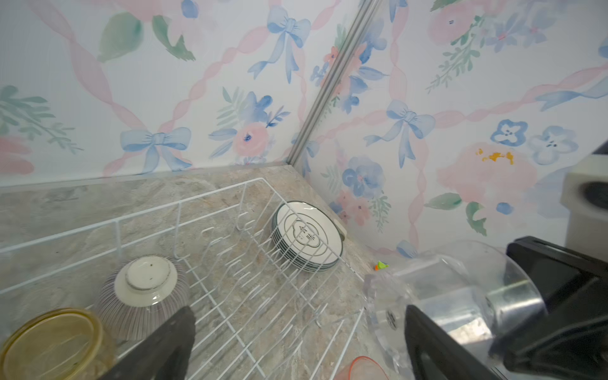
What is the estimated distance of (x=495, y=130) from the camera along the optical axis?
0.517 m

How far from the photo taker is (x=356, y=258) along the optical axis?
0.652 meters

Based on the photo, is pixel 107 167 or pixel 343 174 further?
pixel 343 174

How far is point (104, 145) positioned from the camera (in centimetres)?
42.5

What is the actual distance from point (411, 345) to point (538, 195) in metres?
0.648

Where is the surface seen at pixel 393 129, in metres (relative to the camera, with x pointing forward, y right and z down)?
(0.662, 0.293, -0.190)

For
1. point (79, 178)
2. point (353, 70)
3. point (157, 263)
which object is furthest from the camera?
point (353, 70)

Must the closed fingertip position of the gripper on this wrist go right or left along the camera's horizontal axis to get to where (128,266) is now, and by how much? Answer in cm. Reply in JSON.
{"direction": "left", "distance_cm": 22.4}

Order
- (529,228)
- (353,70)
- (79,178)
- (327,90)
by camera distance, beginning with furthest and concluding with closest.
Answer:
(327,90) → (353,70) → (529,228) → (79,178)

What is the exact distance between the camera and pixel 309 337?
413 millimetres

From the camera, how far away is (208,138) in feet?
1.906

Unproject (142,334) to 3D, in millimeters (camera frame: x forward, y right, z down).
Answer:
(271, -200, 167)

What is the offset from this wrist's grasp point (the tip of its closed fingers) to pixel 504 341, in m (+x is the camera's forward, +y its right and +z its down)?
(0.036, 0.127, 0.033)

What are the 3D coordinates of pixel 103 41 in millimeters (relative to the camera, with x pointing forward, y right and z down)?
(336, -309, -227)

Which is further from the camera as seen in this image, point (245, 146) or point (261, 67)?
point (245, 146)

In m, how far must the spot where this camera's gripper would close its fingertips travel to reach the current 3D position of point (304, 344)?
0.371

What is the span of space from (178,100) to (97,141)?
0.167 meters

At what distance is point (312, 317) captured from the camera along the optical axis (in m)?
0.444

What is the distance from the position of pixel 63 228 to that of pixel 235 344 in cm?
33.1

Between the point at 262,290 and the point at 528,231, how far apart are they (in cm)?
64.0

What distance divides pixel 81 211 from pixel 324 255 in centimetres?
49.3

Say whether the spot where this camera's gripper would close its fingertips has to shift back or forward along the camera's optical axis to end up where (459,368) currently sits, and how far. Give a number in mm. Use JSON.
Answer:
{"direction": "back", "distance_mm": 32}

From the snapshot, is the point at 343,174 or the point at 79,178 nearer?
the point at 79,178

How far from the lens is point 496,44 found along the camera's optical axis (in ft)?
1.623

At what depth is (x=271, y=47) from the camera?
53.6 centimetres

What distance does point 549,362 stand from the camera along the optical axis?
0.132 m

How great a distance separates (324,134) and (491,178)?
0.508 m
